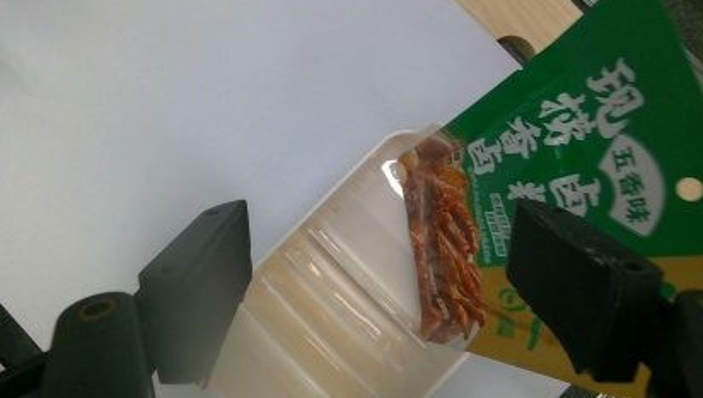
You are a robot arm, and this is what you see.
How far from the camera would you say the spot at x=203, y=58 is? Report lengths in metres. 0.344 metres
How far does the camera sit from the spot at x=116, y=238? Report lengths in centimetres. 33.7 centimetres
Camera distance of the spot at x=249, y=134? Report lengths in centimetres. 34.1 centimetres
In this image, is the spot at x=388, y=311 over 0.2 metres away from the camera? yes
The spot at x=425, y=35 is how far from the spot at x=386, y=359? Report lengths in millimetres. 298 millimetres
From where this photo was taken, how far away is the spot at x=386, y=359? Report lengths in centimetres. 32.5 centimetres
